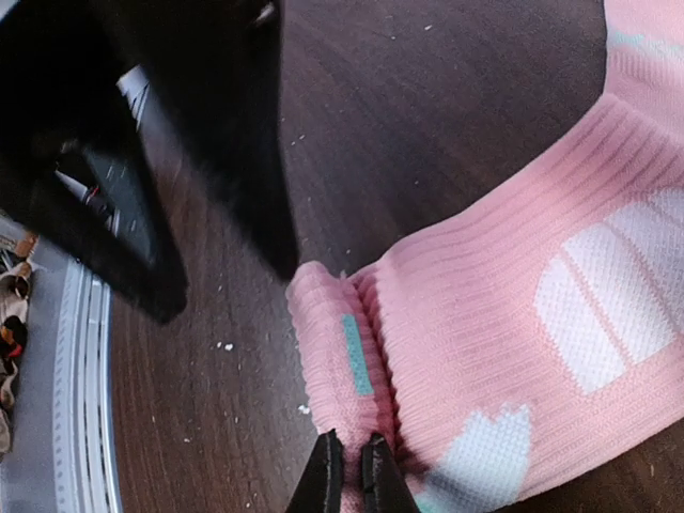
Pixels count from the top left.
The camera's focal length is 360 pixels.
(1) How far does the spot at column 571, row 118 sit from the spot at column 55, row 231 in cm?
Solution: Straight line: 15.9 centimetres.
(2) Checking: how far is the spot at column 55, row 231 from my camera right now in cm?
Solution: Approximately 6.2 centimetres.
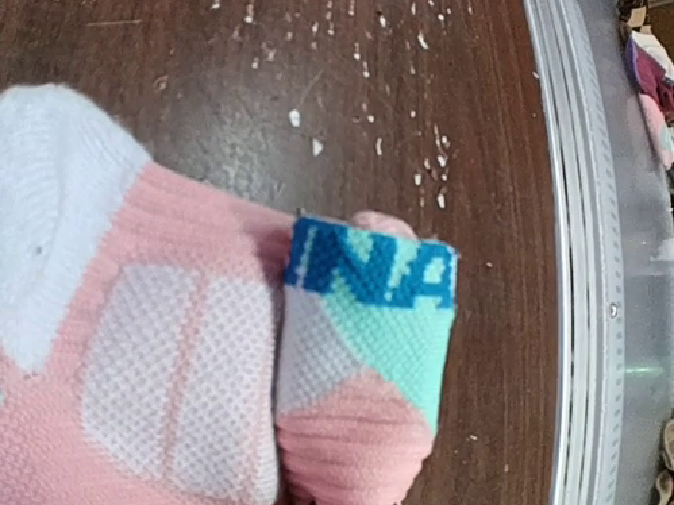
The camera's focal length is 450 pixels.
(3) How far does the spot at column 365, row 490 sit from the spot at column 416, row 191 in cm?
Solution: Straight line: 9.3 centimetres.
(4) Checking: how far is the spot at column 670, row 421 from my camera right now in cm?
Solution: Approximately 43.8 centimetres.
